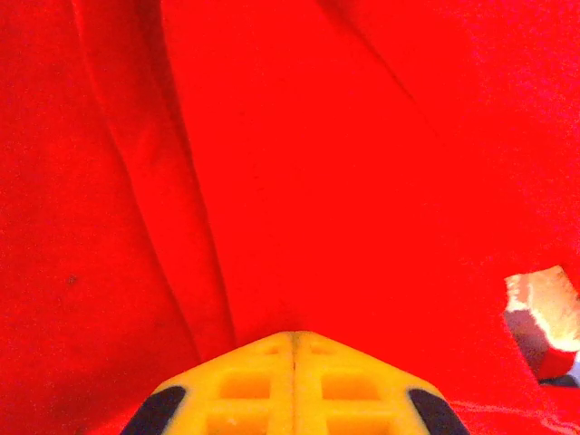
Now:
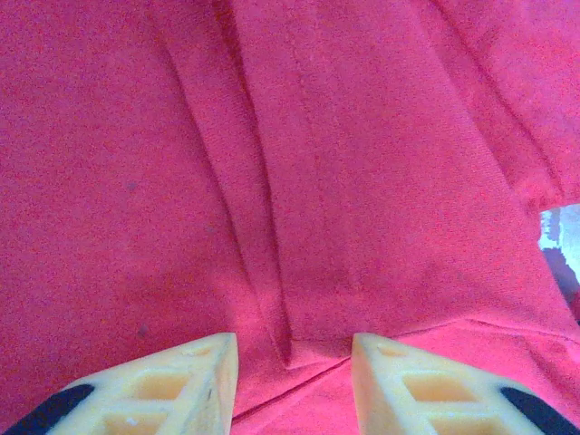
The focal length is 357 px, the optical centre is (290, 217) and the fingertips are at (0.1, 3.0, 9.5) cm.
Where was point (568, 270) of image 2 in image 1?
[538, 330]
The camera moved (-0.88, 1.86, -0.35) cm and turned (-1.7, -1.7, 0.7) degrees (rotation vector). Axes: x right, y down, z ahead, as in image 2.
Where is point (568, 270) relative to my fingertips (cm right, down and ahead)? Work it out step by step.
Match in image 1: (538, 330)
Lens distortion: small
With the camera's turn undone = (538, 330) rotated by (1.7, 1.7, -0.7) degrees = (553, 318)
Disparity in y = 318 - 270 = 48 px
Pixels from centre = 318 - 217 = 101 px
Depth = (focal length * move down - pixels from centre * move ahead) / disparity = (357 * 1.86 - 101 * (-0.35)) / 48 = (664.02 - (-35.35)) / 48 = 699.37 / 48 = 14.6 cm
Right of the camera = (x - centre x) * depth / focal length = (568 - 290) * 14.6 / 357 = 11.4 cm
Down from the camera = (y - centre y) * depth / focal length = (270 - 217) * 14.6 / 357 = 2.2 cm
From the fingertips = (right, down, depth) - fingertips = (11.4, 2.2, 14.6) - (0.1, 3.0, 9.5) = (11.3, -0.8, 5.1) cm
If I closed now, would that point be between the fingertips? no
